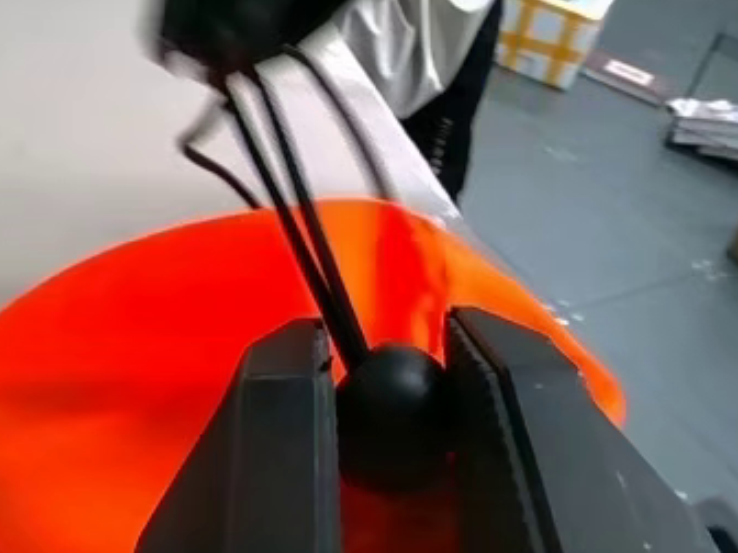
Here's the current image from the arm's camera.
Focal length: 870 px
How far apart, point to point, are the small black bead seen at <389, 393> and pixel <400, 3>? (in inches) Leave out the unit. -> 29
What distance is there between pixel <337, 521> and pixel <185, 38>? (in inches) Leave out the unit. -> 3
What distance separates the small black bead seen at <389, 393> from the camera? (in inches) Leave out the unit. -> 4
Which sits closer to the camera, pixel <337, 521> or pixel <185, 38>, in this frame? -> pixel <337, 521>
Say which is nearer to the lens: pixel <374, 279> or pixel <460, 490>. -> pixel <460, 490>
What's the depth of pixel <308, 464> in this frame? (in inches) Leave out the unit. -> 3
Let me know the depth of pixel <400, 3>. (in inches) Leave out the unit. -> 31
